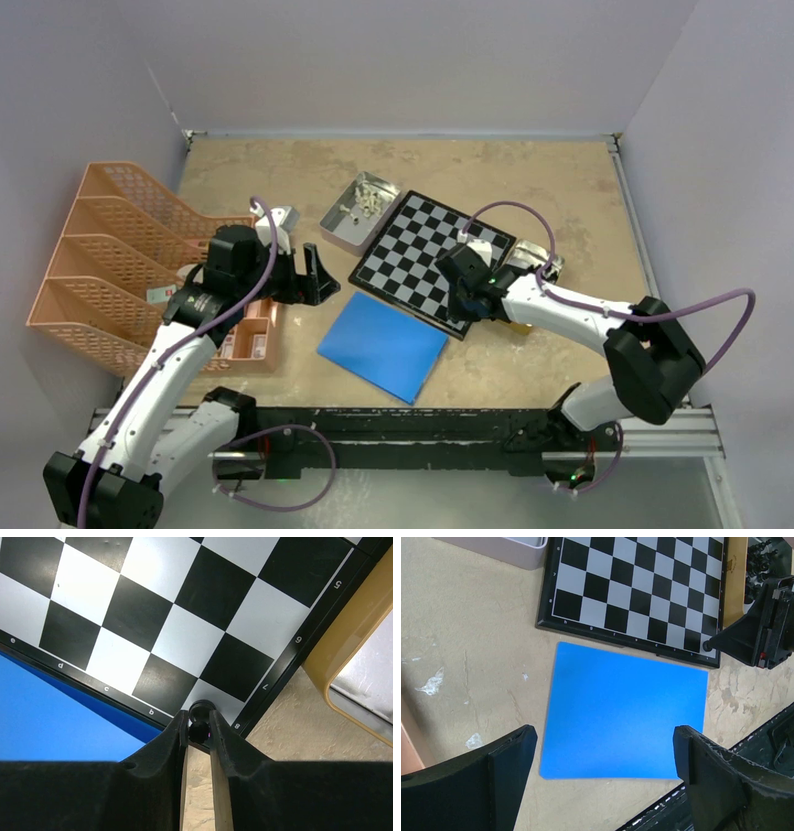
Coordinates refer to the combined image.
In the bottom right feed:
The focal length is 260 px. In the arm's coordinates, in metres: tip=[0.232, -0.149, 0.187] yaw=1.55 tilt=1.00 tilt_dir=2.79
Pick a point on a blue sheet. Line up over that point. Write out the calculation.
Blue sheet: pixel (628, 703)
Where the gripper would land: (545, 720)
Error right in the picture ≈ 0.106 m
Error up in the picture ≈ 0.021 m
Picture right, in the arm's axes = (cos(yaw), sin(yaw)) = (cos(1.55), sin(1.55)) = (0.021, 1.000)
Picture up, in the arm's axes = (-sin(yaw), cos(yaw)) = (-1.000, 0.021)
Move = error right × picture right + error up × picture up = 0.106 × (0.021, 1.000) + 0.021 × (-1.000, 0.021) = (-0.019, 0.106) m
Target = tip + move = (0.232, -0.149) + (-0.019, 0.106) = (0.213, -0.043) m
Distance to move = √((-0.019)² + 0.106²) = 0.108 m
Lined up before the move (within 0.02 m)? 0.108 ≥ 0.02, so no
